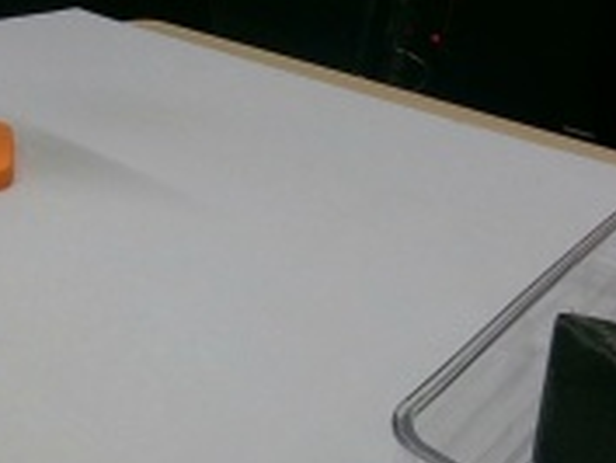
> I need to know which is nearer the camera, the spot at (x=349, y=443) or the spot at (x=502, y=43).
spot at (x=349, y=443)
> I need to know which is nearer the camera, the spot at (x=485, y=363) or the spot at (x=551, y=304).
spot at (x=485, y=363)
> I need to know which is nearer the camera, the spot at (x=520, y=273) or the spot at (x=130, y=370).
spot at (x=130, y=370)
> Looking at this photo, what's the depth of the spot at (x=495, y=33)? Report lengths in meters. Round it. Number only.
2.06
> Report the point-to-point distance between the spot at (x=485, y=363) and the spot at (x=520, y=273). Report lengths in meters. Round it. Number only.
0.19
